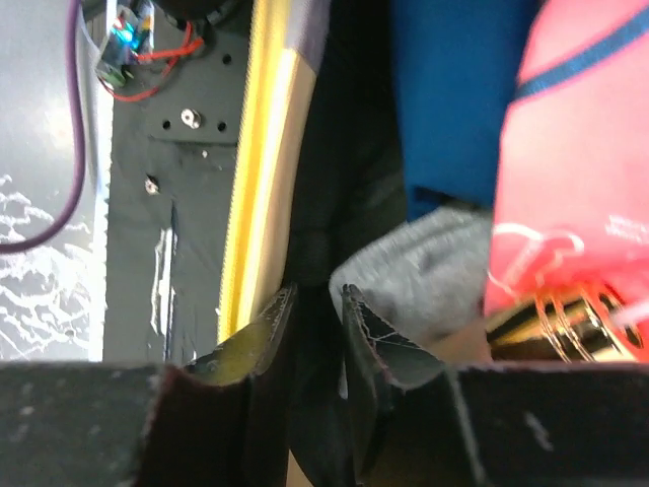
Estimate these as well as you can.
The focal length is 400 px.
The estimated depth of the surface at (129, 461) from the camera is 3cm.
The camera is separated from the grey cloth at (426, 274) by 14cm.
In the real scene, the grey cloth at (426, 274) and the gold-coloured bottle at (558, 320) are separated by 4cm, point to point.
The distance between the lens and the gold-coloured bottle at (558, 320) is 11cm.
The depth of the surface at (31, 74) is 29cm.
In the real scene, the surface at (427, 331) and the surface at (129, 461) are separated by 12cm, point to point.
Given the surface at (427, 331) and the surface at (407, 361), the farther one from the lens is the surface at (427, 331).
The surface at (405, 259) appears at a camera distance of 15cm.
